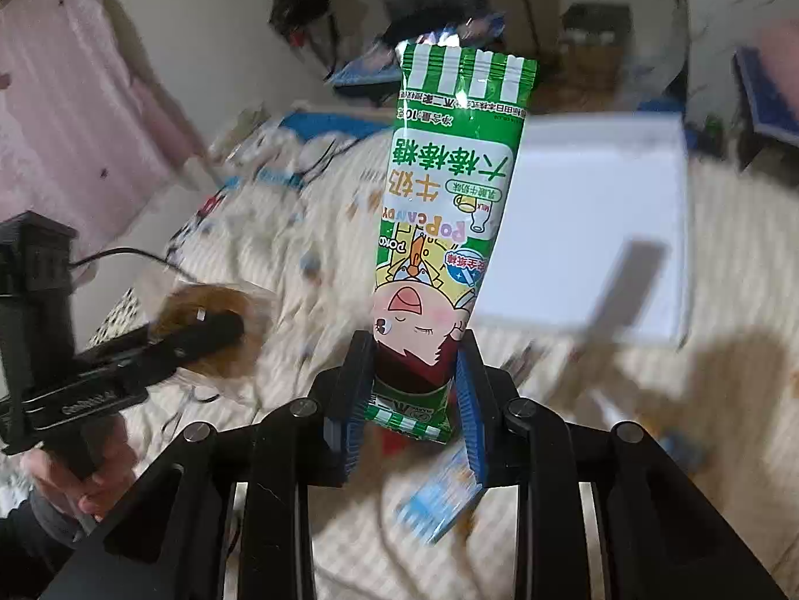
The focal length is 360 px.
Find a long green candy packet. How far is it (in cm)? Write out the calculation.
Location: (448, 205)
Endpoints: (380, 226), (491, 252)
Size in pixels = sqrt((491 - 380)**2 + (252 - 226)**2) = 114 px
True size ~ 3.1 cm
Depth = focal length * true size / size in pixels = 360 * 3.1 / 114 = 9.8 cm
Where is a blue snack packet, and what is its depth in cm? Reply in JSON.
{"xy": [438, 495], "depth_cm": 21.6}
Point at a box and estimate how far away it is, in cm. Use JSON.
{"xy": [595, 222], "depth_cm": 25.8}
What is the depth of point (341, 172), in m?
0.475
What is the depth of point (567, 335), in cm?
23.8
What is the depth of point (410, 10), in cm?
94.0
